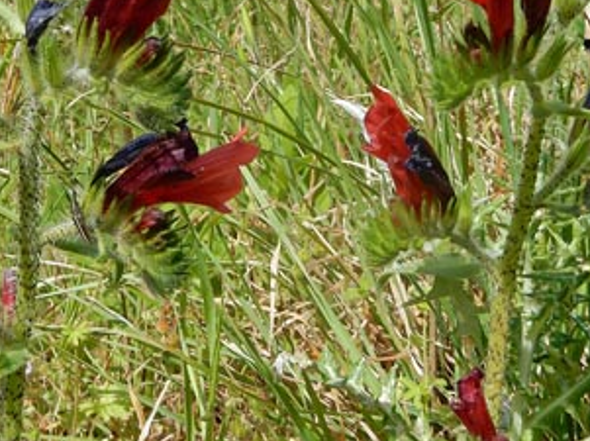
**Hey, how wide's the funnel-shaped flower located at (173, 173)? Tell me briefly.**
The span of the funnel-shaped flower located at (173, 173) from edge to edge is 1.5cm.

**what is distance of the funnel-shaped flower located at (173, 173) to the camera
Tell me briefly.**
From the viewpoint of this photo, the funnel-shaped flower located at (173, 173) is 42.7cm away.

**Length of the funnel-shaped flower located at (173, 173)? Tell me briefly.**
At its longest, the funnel-shaped flower located at (173, 173) measures roughly 3.5cm.

